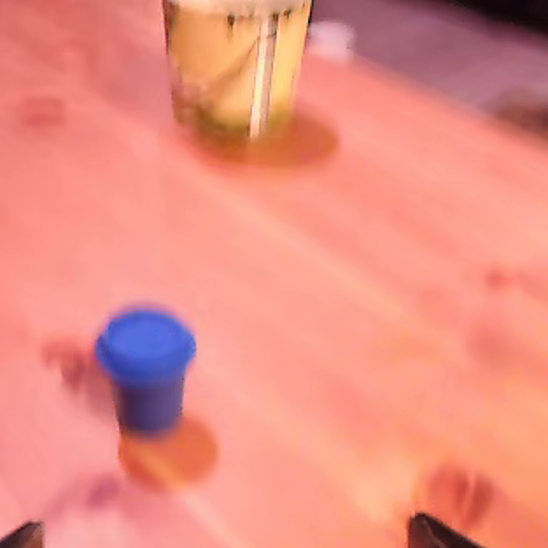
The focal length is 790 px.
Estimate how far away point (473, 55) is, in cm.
225.6
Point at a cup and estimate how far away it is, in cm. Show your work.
Position in the image: (237, 37)
Edge pixels: (167, 42), (305, 42)
Size in the image = 305 - 167 = 138 px
Real size ≈ 7.5 cm
Depth = focal length · real size / size in the image = 790 · 7.5 / 138 = 42.9 cm
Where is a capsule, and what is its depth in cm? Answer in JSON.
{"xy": [147, 365], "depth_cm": 27.1}
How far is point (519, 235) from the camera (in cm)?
39.3
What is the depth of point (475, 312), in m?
0.353
